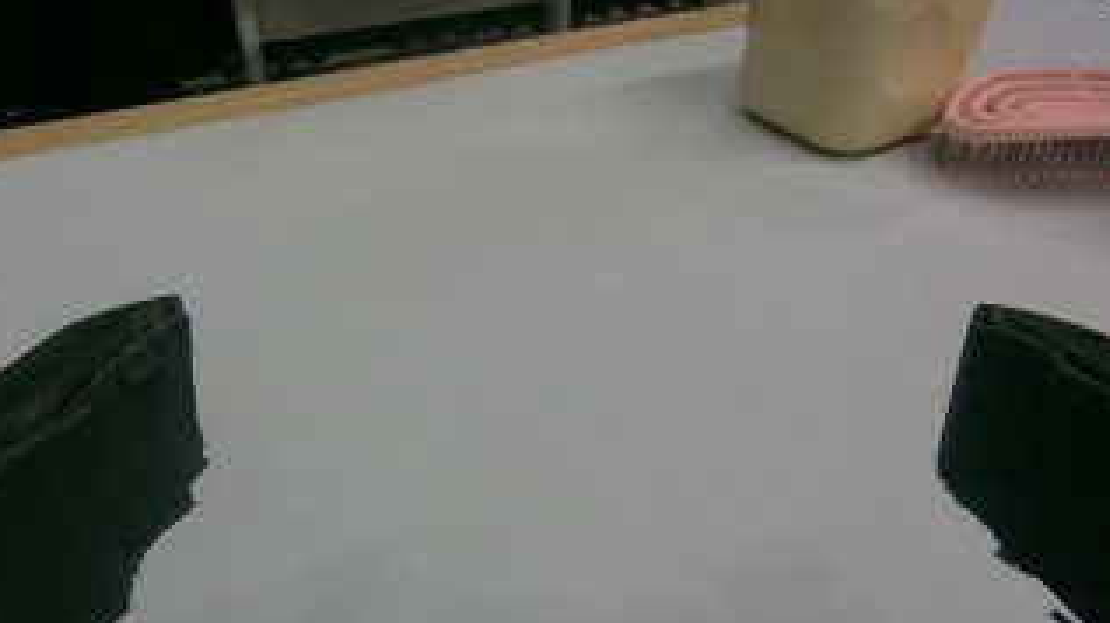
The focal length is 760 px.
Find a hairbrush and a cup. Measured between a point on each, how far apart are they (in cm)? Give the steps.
Hairbrush: pixel (1097, 127), depth ≈ 30.5 cm
Cup: pixel (880, 1), depth ≈ 30.8 cm
Gap in the image plane ≈ 10.1 cm
Depth gap = 30.8 − 30.5 = 0.3 cm
Total distance = √(gap in the image plane² + depth gap²) = √(10.1² + 0.3²) = 10.1 cm
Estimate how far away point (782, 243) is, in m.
0.30
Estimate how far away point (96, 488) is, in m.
0.07
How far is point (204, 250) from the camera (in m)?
0.30
